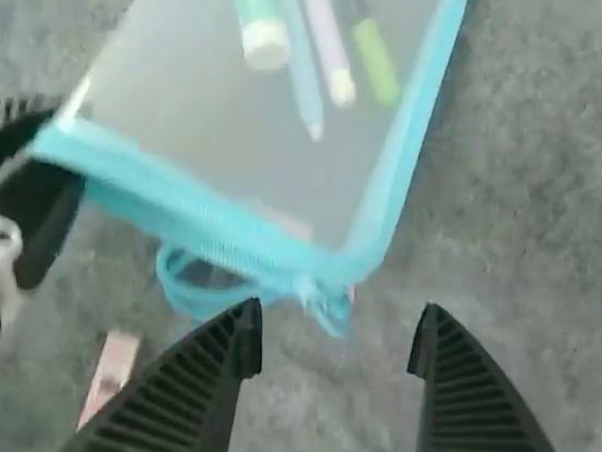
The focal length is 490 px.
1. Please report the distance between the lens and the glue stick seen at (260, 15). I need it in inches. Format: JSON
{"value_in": 8.3}
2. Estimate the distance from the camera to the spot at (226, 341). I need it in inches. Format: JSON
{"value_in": 4.4}
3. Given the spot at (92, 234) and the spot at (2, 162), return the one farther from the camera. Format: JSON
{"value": "spot at (92, 234)"}
